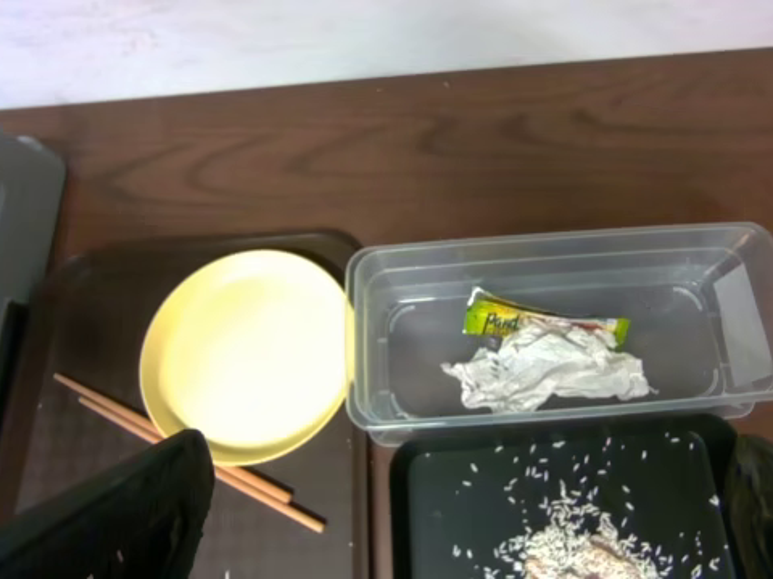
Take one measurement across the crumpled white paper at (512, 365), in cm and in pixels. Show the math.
True size ≈ 13.9 cm
Edges: (449, 374), (615, 351)
Size in pixels = √((615 - 449)² + (374 - 351)²) = 168 px
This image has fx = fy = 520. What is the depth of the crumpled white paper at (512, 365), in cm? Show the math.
Depth = focal length · true size / size in pixels = 520 · 13.9 / 168 = 43.0 cm
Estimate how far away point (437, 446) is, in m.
0.432
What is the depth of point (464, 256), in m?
0.407
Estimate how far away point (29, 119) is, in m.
0.560
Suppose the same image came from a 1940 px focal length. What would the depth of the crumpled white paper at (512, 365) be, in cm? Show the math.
Depth = focal length · true size / size in pixels = 1940 · 13.9 / 168 = 160.5 cm
